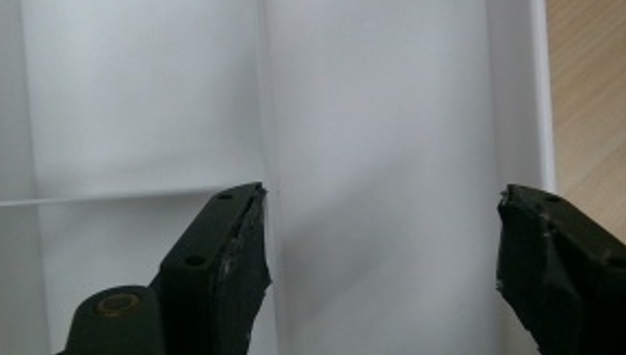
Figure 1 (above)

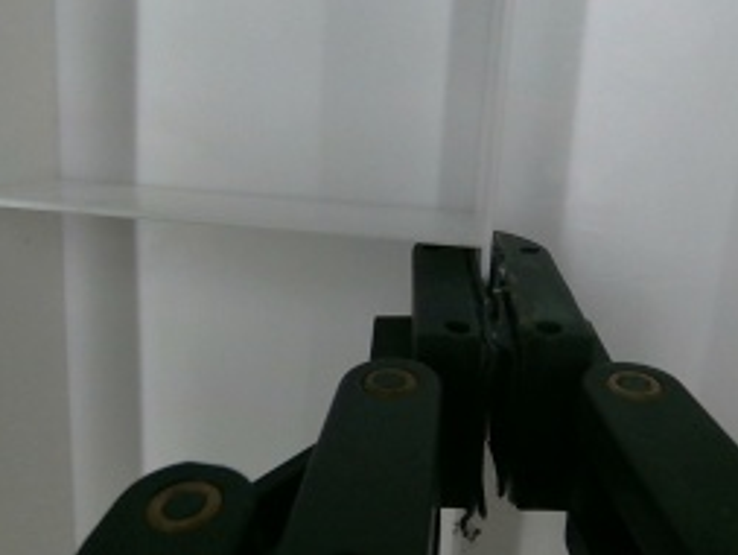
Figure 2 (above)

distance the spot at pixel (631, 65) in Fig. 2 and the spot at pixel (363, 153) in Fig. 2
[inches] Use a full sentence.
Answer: A string stretched from the spot at pixel (631, 65) in Fig. 2 to the spot at pixel (363, 153) in Fig. 2 would measure 2.6 inches.
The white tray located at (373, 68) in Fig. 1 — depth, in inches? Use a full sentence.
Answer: Measured from the camera, the white tray located at (373, 68) in Fig. 1 is 6.1 inches away.
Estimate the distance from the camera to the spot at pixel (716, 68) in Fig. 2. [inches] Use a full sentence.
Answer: The depth of the spot at pixel (716, 68) in Fig. 2 is 5.3 inches.
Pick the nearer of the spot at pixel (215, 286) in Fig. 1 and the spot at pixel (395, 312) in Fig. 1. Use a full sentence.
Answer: Between the spot at pixel (215, 286) in Fig. 1 and the spot at pixel (395, 312) in Fig. 1, the lens is nearest to the spot at pixel (215, 286) in Fig. 1.
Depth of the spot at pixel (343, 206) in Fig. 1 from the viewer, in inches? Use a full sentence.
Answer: The distance between the camera and the spot at pixel (343, 206) in Fig. 1 comes out to 6.1 inches.
